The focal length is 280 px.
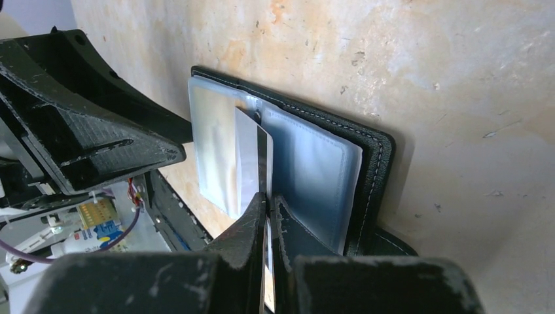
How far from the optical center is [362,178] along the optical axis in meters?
0.108

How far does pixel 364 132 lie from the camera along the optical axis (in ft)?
0.342

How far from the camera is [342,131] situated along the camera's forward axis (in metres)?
0.111

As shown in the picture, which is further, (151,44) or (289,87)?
(151,44)

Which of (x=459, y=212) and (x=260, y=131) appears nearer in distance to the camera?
(x=459, y=212)

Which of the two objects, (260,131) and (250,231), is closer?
(250,231)

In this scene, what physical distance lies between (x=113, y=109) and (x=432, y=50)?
0.217 metres

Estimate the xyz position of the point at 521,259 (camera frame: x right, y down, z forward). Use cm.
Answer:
(7.0, 2.9, 8.1)

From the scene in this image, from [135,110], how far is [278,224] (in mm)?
171

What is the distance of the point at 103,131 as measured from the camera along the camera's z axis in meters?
0.185

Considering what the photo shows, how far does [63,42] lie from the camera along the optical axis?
0.199 m

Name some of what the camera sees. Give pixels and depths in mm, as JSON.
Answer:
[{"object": "pale card", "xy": [247, 160], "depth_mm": 158}]

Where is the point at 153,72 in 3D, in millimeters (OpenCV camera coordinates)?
(-122, -85, 277)

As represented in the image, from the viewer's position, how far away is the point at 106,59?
42.0 cm

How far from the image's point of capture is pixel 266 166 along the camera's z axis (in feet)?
0.473

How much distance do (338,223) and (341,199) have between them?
0.039 feet

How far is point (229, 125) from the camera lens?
0.564ft

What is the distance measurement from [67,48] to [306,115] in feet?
0.623
